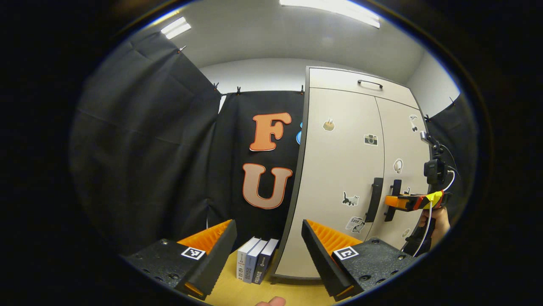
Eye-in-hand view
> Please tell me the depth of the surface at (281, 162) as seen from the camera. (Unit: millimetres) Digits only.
850
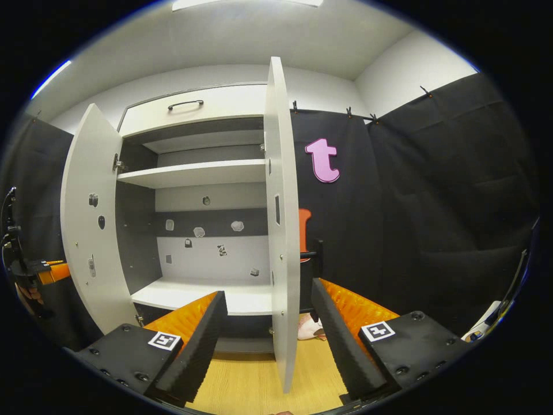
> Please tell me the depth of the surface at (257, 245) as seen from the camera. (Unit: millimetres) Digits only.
690
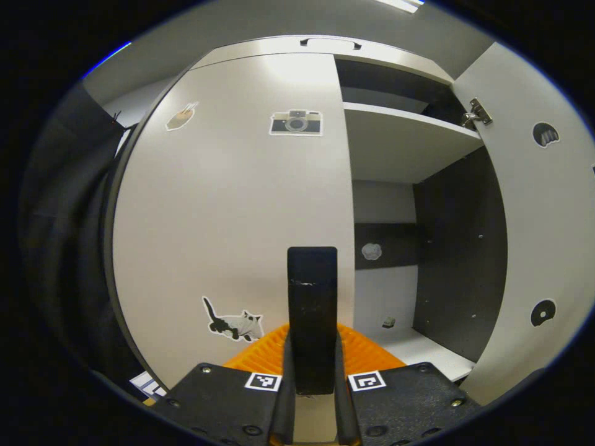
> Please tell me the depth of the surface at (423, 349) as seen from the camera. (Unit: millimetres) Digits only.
269
